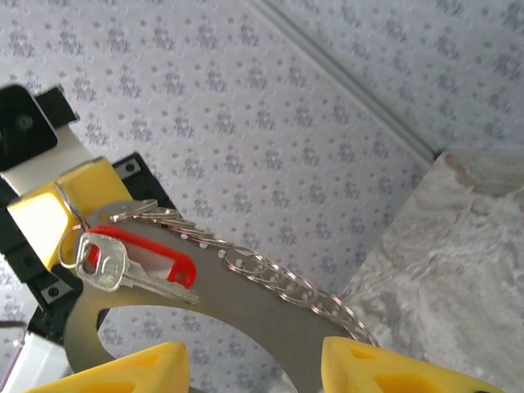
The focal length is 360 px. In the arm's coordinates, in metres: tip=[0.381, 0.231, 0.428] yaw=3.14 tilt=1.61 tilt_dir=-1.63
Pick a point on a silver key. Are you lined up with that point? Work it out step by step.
Silver key: pixel (107, 263)
Going straight down, the gripper lands: below the picture
Gap right in the picture ~ -0.037 m
Gap up in the picture ~ 0.052 m
Picture right, in the arm's axes = (cos(yaw), sin(yaw)) = (cos(3.14), sin(3.14)) = (-1.000, 0.002)
Picture up, in the arm's axes = (-sin(yaw), cos(yaw)) = (-0.002, -1.000)
Move = gap right * picture right + gap up * picture up = -0.037 * (-1.000, 0.002) + 0.052 * (-0.002, -1.000) = (0.037, -0.052) m
New position = tip + move = (0.381, 0.231) + (0.037, -0.052) = (0.418, 0.179) m
Distance to move = sqrt(0.037**2 + (-0.052)**2) = 0.064 m
Lined up (within 0.02 m)? 0.064 >= 0.02, so no
